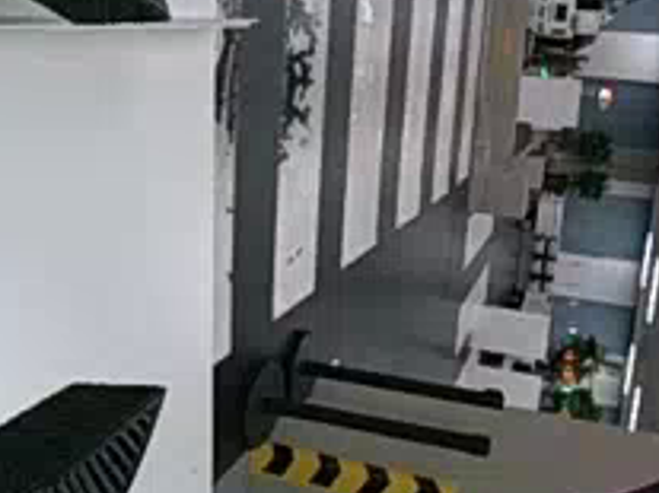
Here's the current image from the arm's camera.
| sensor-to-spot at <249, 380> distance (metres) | 2.65 |
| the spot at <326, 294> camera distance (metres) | 3.26 |
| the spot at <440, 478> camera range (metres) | 2.58 |
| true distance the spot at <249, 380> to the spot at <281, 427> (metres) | 0.33 |
